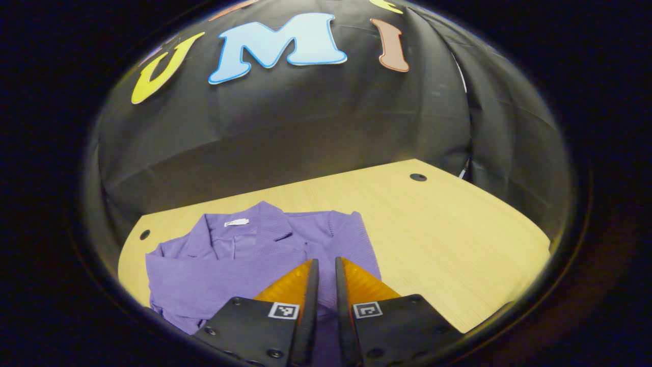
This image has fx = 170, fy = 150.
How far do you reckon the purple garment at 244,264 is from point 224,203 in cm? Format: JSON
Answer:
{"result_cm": 30.6}
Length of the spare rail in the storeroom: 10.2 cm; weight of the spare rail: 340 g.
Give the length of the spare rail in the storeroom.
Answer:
10.2 cm
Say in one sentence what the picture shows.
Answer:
A gripper with orange and black fingers points towards a purple garment laid on a pale table in front of a black backdrop with coloured letters.
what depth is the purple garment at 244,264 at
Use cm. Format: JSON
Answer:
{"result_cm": 17.9}
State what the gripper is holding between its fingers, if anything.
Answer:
Nothing visible; the fingers are slightly apart.
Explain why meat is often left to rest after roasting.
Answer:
Resting lets the juices settle back through the meat so that fewer run out when it is cut.
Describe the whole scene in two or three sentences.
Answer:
A purple collared garment lies on a light wood-coloured table, with the two jaws of a gripper in the foreground. Behind the table hangs a dark backdrop decorated with large colourful letters. The view is round and distorted, with black around the edges.
